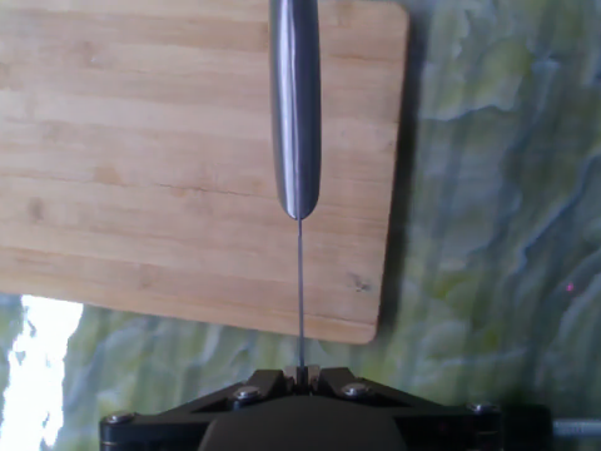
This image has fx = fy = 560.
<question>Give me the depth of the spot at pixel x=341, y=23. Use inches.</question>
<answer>15.1</answer>
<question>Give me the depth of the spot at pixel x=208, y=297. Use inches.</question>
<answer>16.5</answer>
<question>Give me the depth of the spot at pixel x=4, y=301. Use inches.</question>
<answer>18.5</answer>
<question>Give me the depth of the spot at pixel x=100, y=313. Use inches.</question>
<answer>17.9</answer>
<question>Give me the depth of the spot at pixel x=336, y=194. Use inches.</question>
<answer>15.5</answer>
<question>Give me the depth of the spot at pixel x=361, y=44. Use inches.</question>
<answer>15.0</answer>
